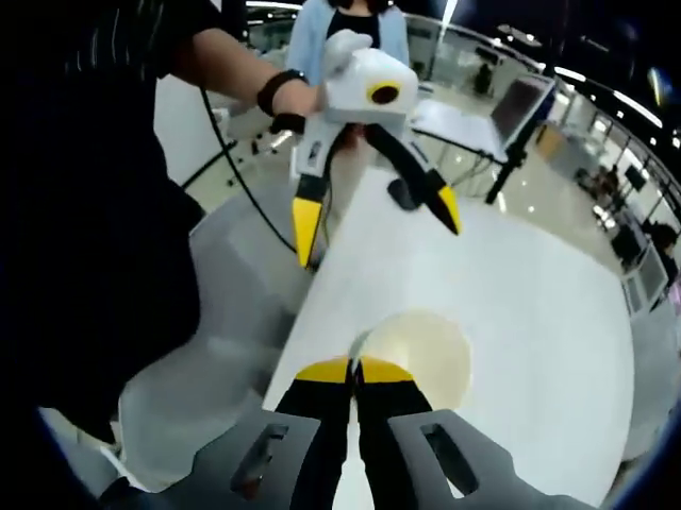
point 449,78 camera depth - 3.640m.
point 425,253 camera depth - 0.403m.
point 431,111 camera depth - 0.526m.
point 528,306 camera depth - 0.351m.
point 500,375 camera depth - 0.275m.
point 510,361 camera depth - 0.288m.
